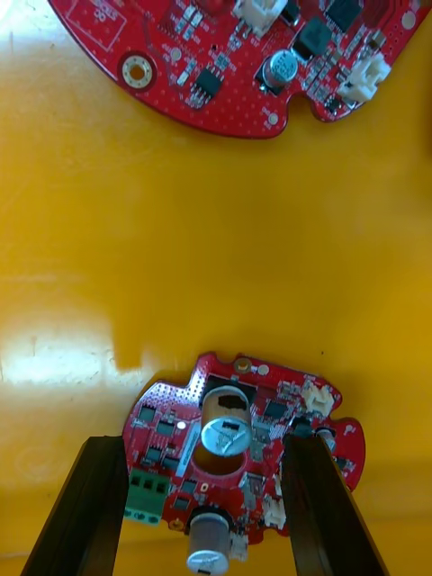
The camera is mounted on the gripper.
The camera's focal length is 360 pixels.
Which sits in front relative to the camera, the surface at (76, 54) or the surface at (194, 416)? The nearer one is the surface at (76, 54).
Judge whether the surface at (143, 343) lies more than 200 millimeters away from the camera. No.
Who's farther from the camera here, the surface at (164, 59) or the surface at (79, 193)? It would be the surface at (79, 193).
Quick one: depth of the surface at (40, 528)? Maybe 150 millimeters.
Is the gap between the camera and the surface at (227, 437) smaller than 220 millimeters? Yes.
